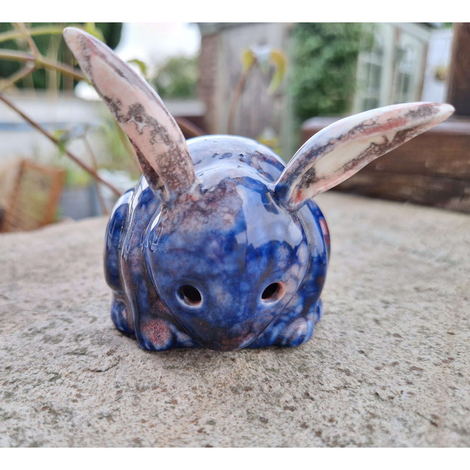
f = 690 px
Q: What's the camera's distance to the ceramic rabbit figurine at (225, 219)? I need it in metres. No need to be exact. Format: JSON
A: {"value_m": 0.21}
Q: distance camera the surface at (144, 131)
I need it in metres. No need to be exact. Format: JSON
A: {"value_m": 0.20}
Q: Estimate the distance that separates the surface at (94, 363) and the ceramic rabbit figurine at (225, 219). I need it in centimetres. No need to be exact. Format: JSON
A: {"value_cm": 7}
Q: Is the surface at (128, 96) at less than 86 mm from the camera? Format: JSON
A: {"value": false}
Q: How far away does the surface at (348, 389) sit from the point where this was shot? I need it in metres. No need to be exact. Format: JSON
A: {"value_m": 0.22}
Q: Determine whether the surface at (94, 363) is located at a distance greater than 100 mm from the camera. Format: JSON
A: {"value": true}
